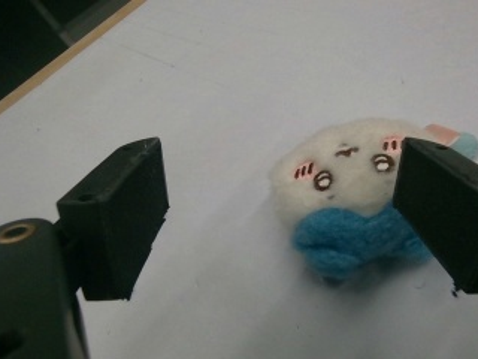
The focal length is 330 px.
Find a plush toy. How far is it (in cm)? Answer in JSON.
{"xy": [333, 178], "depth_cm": 11.7}
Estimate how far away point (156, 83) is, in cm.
25.4
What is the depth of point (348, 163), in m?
0.117
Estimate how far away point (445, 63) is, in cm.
17.0
